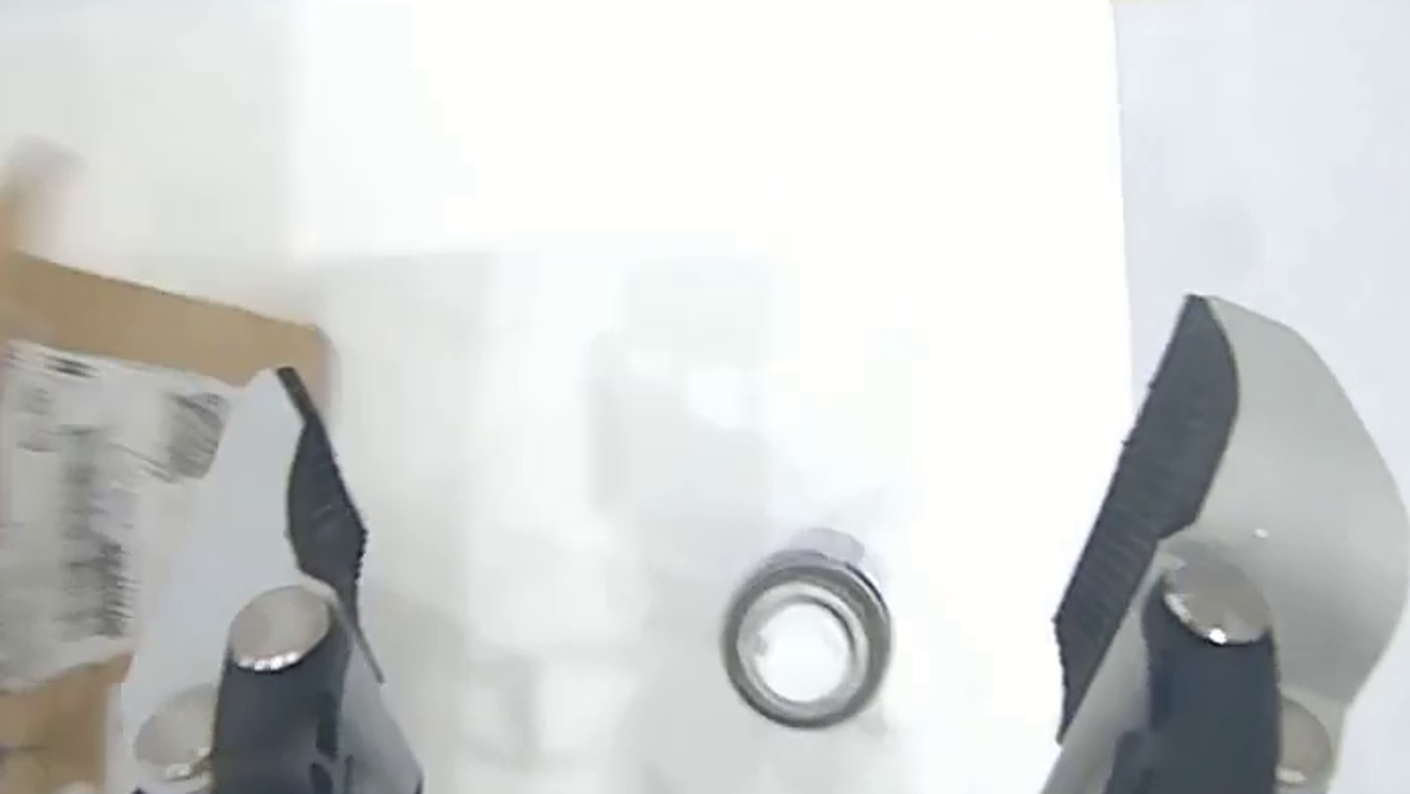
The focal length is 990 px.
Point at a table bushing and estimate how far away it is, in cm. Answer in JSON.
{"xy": [815, 651], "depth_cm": 23.6}
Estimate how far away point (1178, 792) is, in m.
0.072
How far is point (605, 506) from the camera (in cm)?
34.4
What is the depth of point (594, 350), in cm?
35.1
